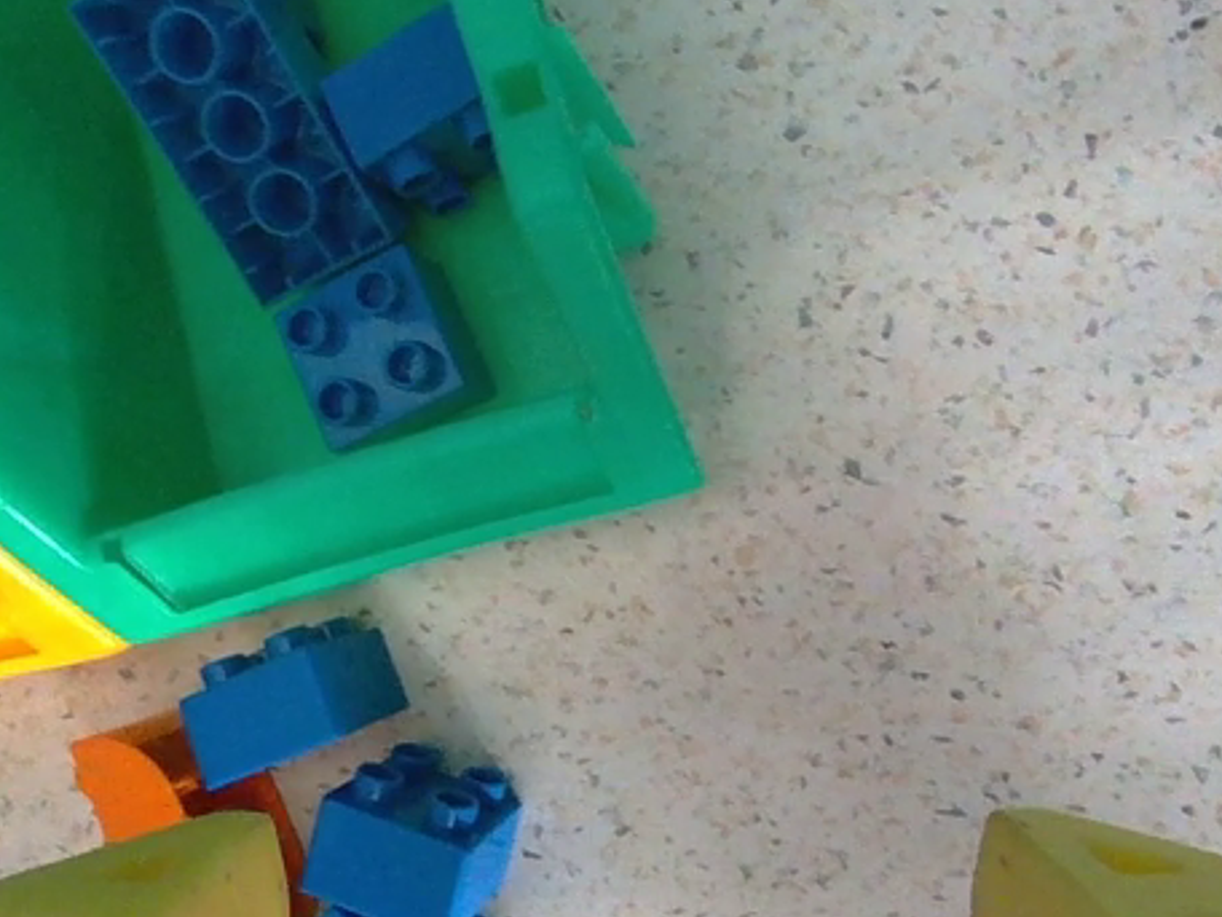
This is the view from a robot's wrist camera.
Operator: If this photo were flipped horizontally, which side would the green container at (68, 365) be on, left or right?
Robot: right
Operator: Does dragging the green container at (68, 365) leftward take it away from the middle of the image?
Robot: yes
